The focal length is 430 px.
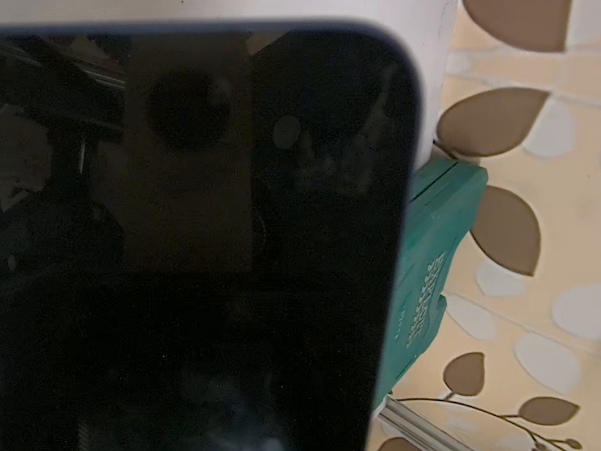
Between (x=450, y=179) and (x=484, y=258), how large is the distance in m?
0.152

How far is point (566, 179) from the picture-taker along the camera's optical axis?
521 millimetres

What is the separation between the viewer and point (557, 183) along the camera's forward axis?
528 mm

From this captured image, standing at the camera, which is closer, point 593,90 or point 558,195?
point 593,90

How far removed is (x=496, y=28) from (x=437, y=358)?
45.1 cm

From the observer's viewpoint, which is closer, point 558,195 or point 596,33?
point 596,33

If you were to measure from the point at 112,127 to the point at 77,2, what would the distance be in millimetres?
134

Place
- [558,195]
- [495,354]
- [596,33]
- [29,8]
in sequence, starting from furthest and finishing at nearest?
[495,354], [558,195], [596,33], [29,8]

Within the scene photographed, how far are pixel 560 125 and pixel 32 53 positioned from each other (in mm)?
517

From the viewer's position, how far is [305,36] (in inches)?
2.79

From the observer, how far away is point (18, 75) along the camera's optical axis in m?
0.062

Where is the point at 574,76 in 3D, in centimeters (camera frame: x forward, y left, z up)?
(47.7, -22.4, 11.5)

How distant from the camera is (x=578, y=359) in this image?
2.011ft

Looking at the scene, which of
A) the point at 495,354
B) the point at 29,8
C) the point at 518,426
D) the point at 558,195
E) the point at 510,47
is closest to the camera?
the point at 29,8

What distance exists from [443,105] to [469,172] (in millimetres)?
74

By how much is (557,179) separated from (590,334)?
0.607 feet

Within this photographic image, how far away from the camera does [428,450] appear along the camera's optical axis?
0.835 m

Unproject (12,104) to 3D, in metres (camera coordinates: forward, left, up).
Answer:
(0.062, 0.046, 0.019)

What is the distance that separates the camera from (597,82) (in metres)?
0.470

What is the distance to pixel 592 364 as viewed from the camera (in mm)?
606

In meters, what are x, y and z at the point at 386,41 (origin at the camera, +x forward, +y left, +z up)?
(0.074, -0.011, 0.025)

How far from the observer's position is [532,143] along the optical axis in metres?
0.521

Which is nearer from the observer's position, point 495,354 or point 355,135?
point 355,135
